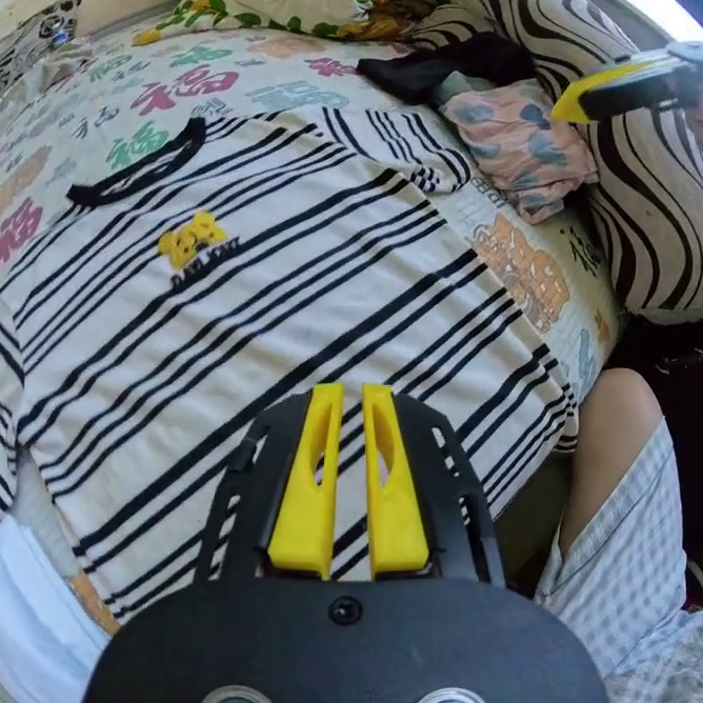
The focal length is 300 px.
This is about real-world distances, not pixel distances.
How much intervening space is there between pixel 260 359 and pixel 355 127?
379mm

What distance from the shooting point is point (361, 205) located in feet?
1.083

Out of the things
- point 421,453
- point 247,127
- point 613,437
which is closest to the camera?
point 421,453

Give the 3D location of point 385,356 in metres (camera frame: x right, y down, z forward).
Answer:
(0.032, 0.004, 0.280)

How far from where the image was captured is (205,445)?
0.759ft

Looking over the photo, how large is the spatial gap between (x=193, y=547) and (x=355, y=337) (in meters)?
0.246

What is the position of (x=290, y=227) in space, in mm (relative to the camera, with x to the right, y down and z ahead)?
(-65, -135, 305)

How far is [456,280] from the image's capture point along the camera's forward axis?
319 mm

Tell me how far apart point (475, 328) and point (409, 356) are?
0.086 meters

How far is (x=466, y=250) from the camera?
1.088 feet

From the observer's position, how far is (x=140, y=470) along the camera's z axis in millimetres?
214

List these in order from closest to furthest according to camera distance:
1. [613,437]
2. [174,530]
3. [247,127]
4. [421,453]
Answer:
[421,453] < [174,530] < [613,437] < [247,127]

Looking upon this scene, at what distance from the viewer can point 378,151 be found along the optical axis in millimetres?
370

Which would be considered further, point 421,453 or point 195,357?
point 195,357

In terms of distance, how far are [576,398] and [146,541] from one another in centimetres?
51.3

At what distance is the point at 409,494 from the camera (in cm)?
7.2

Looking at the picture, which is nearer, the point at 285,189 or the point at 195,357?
the point at 195,357

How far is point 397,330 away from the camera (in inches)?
11.42

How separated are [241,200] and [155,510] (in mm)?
333

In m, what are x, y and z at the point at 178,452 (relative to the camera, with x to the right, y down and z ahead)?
(-0.153, 0.086, 0.226)

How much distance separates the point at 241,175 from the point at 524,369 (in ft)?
1.332

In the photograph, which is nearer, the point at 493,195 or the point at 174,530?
the point at 174,530

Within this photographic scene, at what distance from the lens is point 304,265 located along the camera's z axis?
29.4 cm
